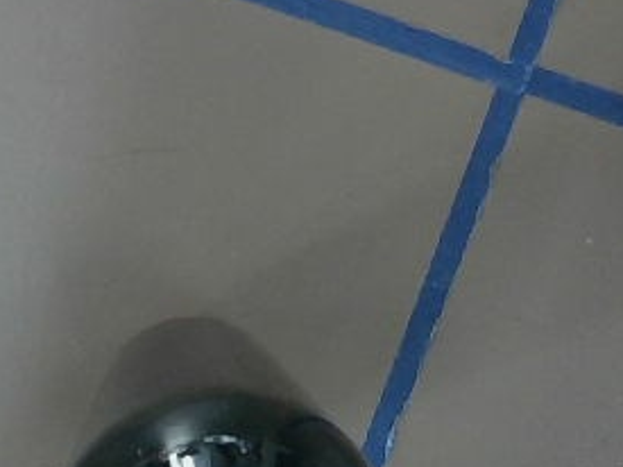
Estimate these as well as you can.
Depth of the spot at pixel column 338, row 125 from the viewer?
A) 36.1 cm
B) 24.1 cm
A
How far off is the spot at pixel column 302, row 332 from the spot at pixel column 615, row 379?
A) 38.9 cm
B) 20.9 cm
C) 11.2 cm
D) 6.0 cm
C
what is distance of the spot at pixel column 53, row 175 to the camera
A) 15.9 cm
B) 34.8 cm
B
does the camera sit more than 60 cm from the spot at pixel column 606, row 19
A) Yes
B) No
B
Give me the range from the camera to the spot at pixel column 540, row 323.
A) 37.9 cm
B) 10.4 cm
C) 16.0 cm
D) 24.6 cm
A
Give the depth of the spot at pixel column 302, row 332 relative to the camera.
A) 36.7 cm
B) 77.1 cm
A
